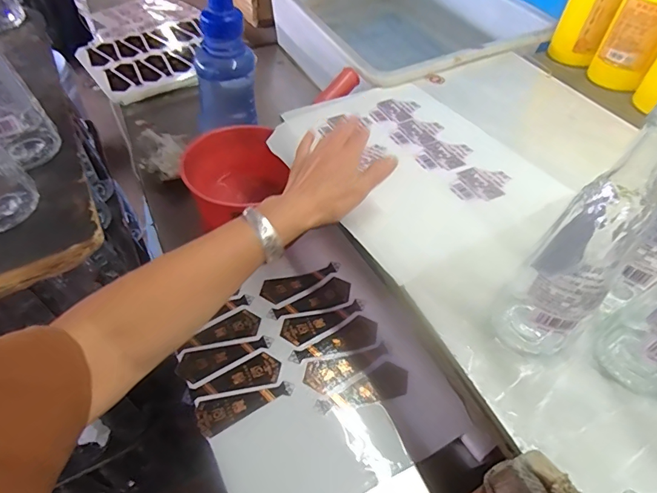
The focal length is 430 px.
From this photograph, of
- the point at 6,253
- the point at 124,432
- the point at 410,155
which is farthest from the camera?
the point at 124,432

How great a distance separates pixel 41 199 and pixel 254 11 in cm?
87.2

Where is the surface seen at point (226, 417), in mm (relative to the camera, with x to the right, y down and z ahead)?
(-105, 176, 431)

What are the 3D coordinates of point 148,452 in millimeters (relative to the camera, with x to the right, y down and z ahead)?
(-368, 422, 837)

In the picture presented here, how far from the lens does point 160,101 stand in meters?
0.842

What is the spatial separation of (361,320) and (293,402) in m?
0.130

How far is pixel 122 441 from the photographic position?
25.76 inches

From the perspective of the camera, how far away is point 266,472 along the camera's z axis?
1.327ft

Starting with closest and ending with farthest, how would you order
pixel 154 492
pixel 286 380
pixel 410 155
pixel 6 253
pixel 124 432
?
pixel 6 253 → pixel 286 380 → pixel 410 155 → pixel 124 432 → pixel 154 492

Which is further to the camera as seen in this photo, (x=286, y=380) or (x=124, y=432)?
(x=124, y=432)

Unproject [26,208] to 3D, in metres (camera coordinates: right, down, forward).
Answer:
(-0.274, -0.034, 0.371)

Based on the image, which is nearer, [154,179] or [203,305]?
[203,305]

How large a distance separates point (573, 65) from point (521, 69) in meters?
0.113

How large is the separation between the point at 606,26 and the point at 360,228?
1.696 feet

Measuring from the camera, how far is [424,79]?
2.250 feet

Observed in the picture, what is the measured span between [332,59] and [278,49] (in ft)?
0.682

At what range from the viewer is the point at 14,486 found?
0.649 feet

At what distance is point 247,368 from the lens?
47.0 cm

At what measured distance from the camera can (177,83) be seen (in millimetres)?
859

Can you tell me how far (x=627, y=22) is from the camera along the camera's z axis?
640mm

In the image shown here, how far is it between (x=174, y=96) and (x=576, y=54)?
698 mm

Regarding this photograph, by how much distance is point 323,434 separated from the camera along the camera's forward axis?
1.428 ft

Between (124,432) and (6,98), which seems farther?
(124,432)
